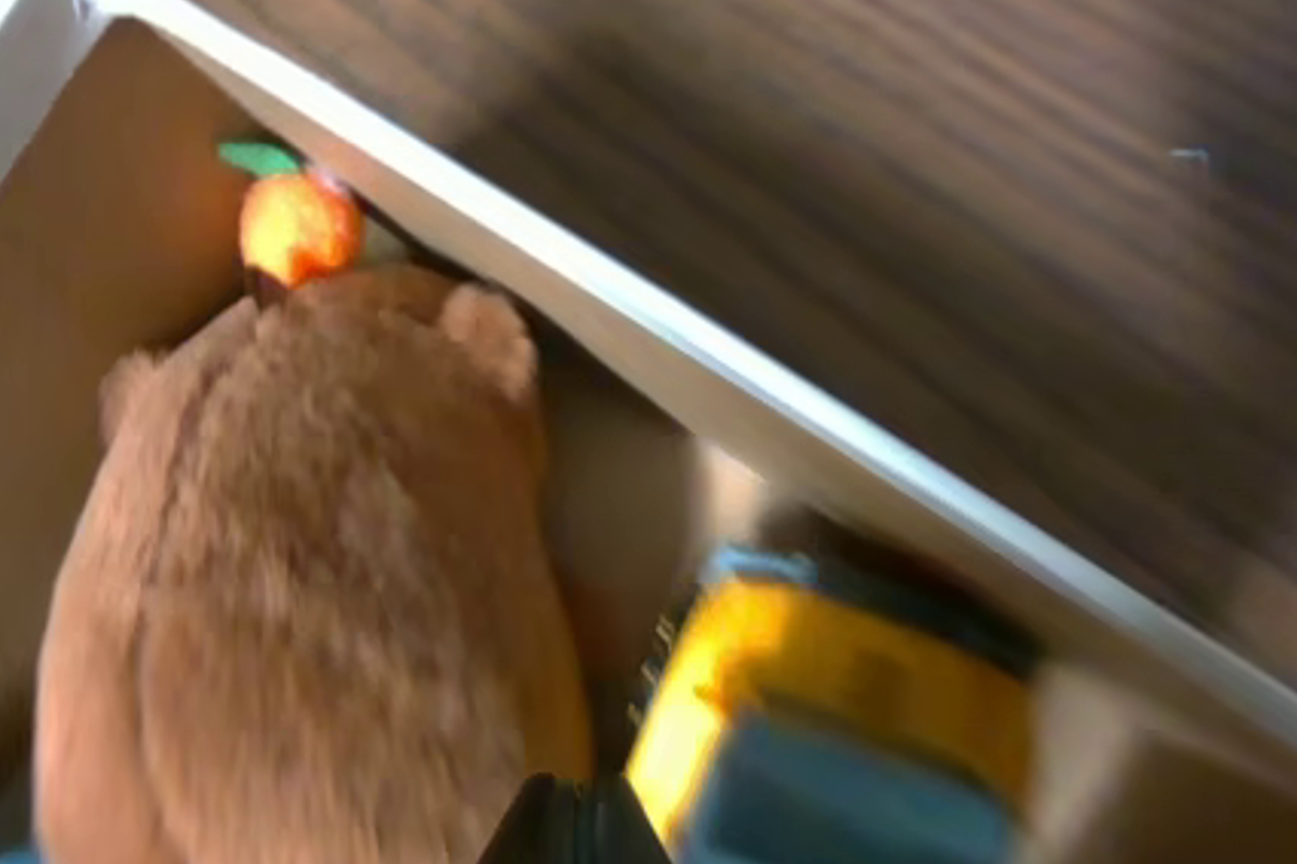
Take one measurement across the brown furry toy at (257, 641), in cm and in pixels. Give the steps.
Physical span ≈ 6.9 cm
Opposite edges: (41, 673), (558, 598)
Apparent span = √((558 − 41)² + (673 − 598)²) = 522 px
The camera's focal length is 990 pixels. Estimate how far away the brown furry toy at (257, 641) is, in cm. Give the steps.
Depth = focal length × physical span ÷ apparent span = 990 × 6.9 ÷ 522 = 13.1 cm
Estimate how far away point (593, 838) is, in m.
0.076
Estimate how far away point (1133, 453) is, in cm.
18.5
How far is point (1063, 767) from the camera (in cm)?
18.0
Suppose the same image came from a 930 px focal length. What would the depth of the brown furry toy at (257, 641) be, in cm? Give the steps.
Depth = focal length × physical span ÷ apparent span = 930 × 6.9 ÷ 522 = 12.3 cm
